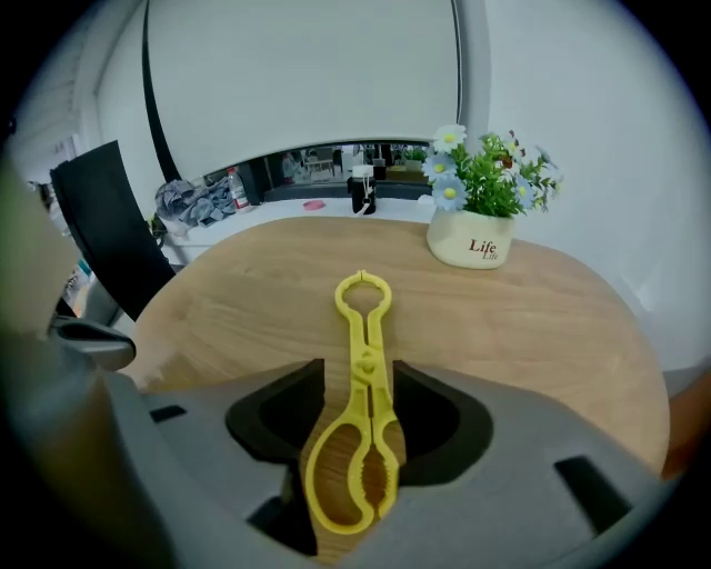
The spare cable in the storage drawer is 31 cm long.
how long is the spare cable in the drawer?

The spare cable is 31 cm long.

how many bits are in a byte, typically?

8 bits

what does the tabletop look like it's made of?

It looks like wood or a wood-effect laminate.

Where along the depth axis is the spot at column 302, row 372, counting from the camera?

7.7 centimetres.

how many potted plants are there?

just one

Is the spot at column 303, row 295 less than 40 centimetres from the camera? Yes or no?

Yes.

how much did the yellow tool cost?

can't tell from the photo

Taking depth into account, what's the distance between the spot at column 302, row 372 and the white pot @ column 473, row 247?

23.0 centimetres.

